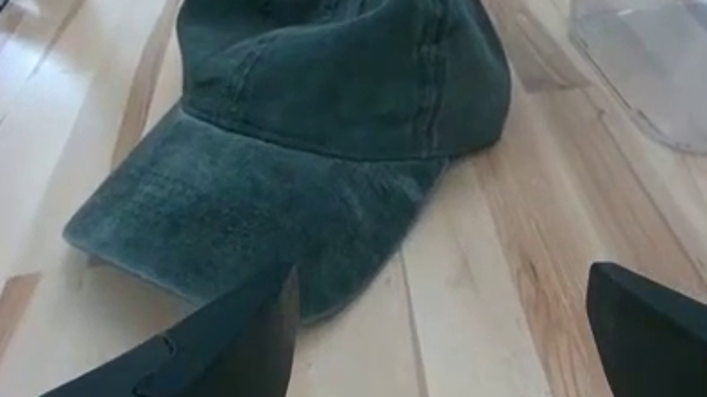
Prompt: Scanning the photo from top to bottom, do you reach the brim at [221, 204] after the hat at [344, 56]?
Response: yes

Prompt: If a scanner read the photo column by column starting from the left, which would it reach first: the brim at [221, 204] or the hat at [344, 56]?
Response: the brim

Prompt: Seen from the camera, does reaching the brim at [221, 204] from its right put the hand between the hat at [344, 56] and the brim at [221, 204]?
Response: yes

